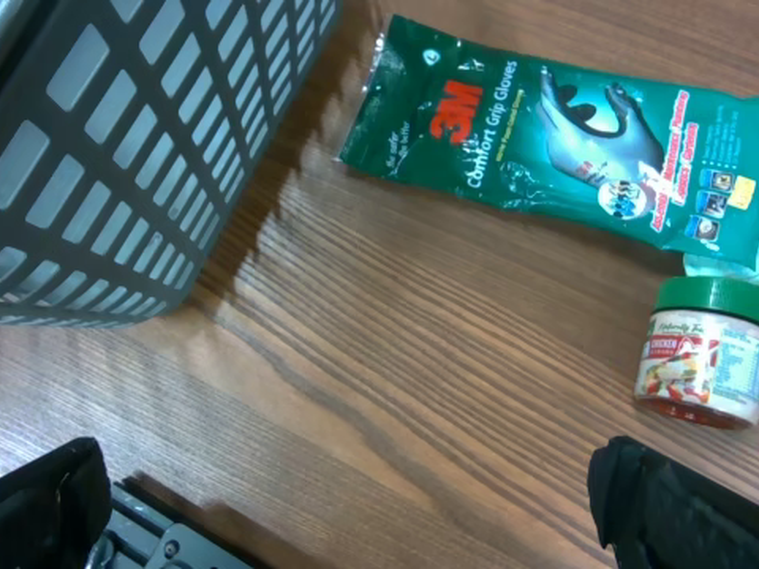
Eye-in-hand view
- If arms enter from the left and right edges of the photo and the nearer arm always does the grasp, should the right arm take the grey slatted basket at column 59, row 226?
- no
- Discarding the one that sits lower in the picture, which of the small jar at column 706, row 361 or the green packet at column 620, row 152 is kept?
- the green packet
